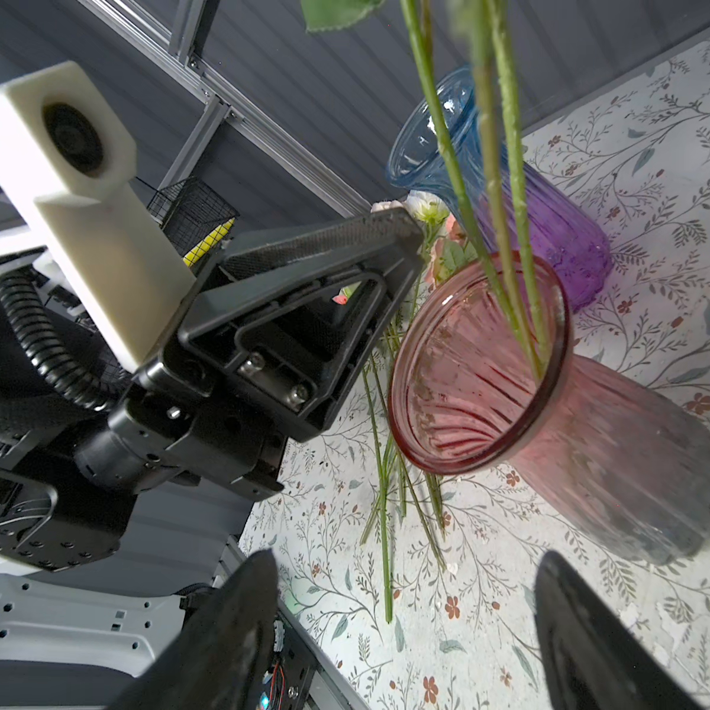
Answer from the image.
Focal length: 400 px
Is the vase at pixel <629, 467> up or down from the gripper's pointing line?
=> down
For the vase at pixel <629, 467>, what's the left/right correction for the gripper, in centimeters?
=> 11.5cm right
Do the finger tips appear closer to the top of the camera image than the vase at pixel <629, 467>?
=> no
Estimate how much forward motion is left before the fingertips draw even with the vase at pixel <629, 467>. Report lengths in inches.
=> 3.5in
